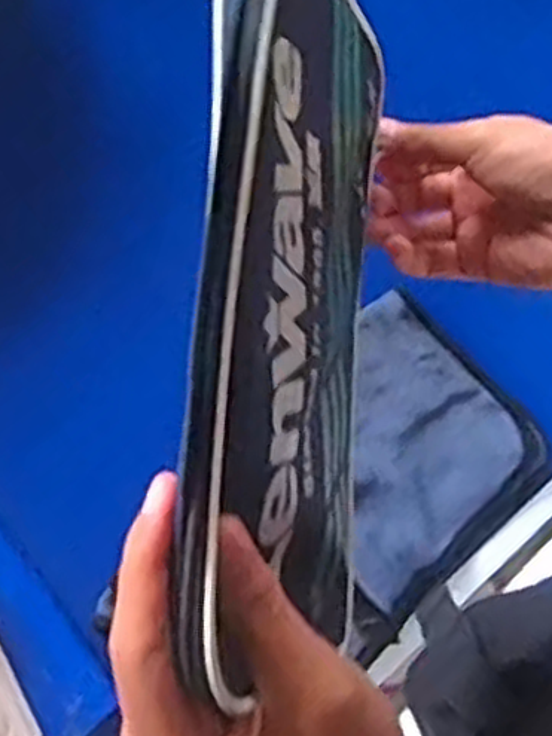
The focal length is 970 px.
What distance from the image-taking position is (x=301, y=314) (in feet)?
1.185

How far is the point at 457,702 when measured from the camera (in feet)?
1.717

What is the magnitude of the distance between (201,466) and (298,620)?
0.067 m

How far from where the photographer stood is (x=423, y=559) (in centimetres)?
71.9

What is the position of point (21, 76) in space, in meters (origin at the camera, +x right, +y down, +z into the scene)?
(-0.209, -0.238, 0.759)

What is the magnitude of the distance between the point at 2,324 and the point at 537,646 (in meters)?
0.456

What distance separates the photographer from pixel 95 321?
30.59 inches

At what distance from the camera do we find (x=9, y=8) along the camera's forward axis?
75.4 centimetres

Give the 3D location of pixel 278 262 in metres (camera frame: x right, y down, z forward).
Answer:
(0.001, -0.038, 0.342)

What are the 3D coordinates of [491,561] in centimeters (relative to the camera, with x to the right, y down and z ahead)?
(15.0, 13.1, 71.4)

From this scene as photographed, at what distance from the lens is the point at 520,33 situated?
83.8cm

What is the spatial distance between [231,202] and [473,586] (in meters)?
0.474

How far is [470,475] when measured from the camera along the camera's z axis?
726 mm

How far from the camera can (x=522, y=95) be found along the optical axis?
0.867m

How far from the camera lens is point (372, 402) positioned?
0.730 meters

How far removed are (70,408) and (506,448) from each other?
0.332 m
